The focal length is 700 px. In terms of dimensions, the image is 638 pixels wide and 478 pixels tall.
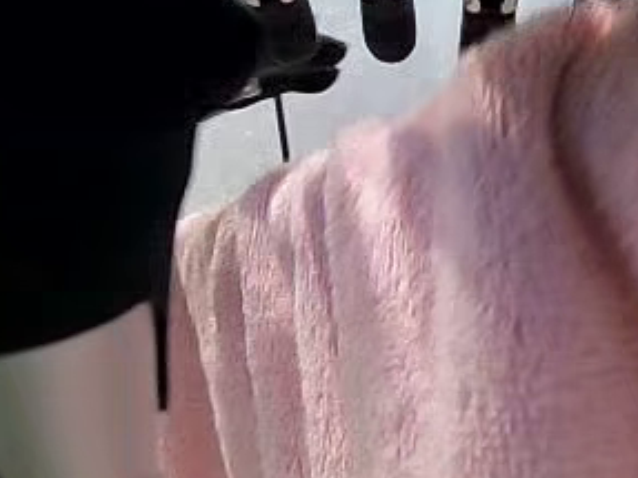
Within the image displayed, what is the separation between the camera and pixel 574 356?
9.5 centimetres

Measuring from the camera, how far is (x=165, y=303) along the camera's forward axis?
3.38 inches

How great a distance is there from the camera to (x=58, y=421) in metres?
0.082

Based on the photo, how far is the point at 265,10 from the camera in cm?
14.4

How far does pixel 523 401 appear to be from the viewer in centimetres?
9.6

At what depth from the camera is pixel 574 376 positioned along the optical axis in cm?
9.5
